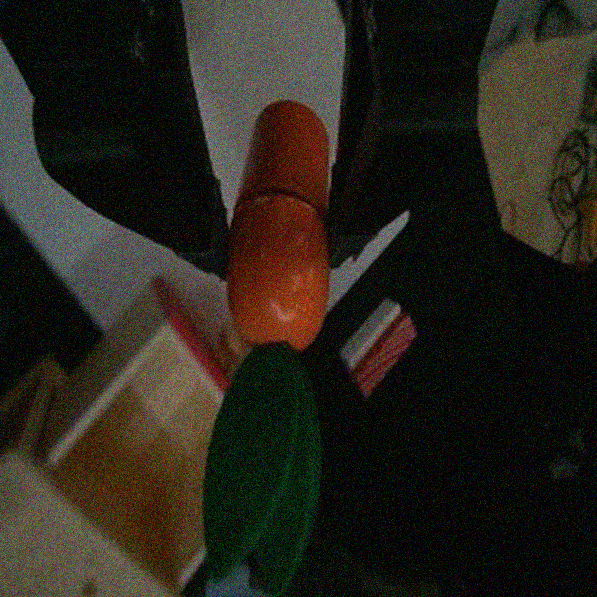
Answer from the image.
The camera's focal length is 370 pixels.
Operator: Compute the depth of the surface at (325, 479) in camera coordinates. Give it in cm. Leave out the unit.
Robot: 42.5
